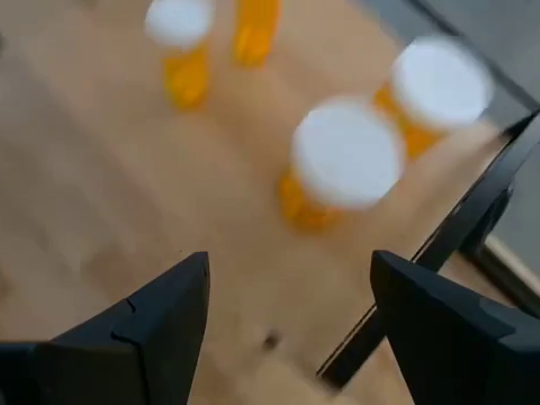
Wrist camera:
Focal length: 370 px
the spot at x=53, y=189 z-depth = 323 millimetres
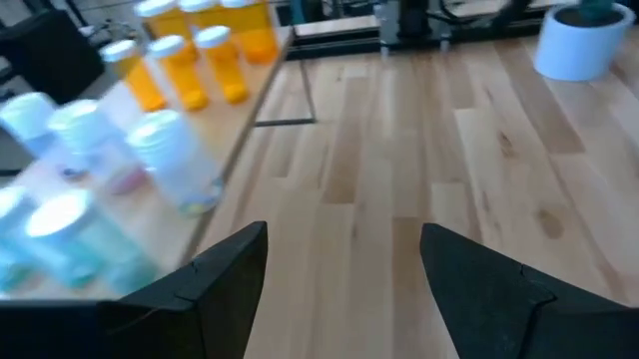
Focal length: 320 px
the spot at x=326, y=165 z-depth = 433 millimetres
